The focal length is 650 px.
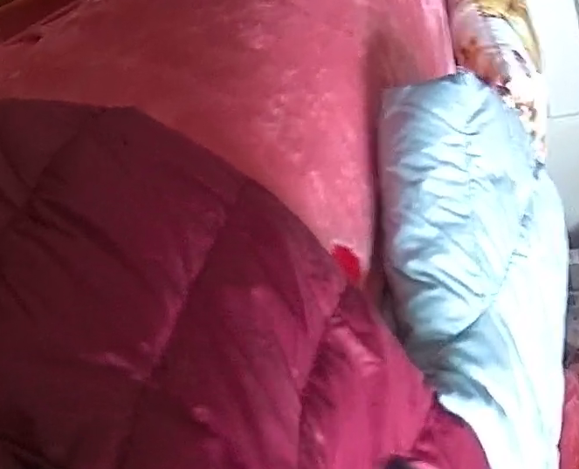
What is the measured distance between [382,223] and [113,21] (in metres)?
0.154

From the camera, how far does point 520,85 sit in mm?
638

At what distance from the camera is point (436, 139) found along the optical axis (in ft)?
0.876

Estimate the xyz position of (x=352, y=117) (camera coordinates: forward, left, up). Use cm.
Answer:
(27.8, -2.7, 5.1)

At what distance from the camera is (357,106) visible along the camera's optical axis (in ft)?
0.945

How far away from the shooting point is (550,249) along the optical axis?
0.314m

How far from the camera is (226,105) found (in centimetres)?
21.3

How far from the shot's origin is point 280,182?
0.206m

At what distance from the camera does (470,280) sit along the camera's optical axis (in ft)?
0.818

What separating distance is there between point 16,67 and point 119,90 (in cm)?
9.7

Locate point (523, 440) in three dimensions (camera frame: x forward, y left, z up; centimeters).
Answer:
(23.8, -9.4, -8.0)

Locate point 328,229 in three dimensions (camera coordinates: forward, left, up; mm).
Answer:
(226, -14, 2)

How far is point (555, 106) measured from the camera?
2201mm

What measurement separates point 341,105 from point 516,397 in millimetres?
139

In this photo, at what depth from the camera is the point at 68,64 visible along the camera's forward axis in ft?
0.824
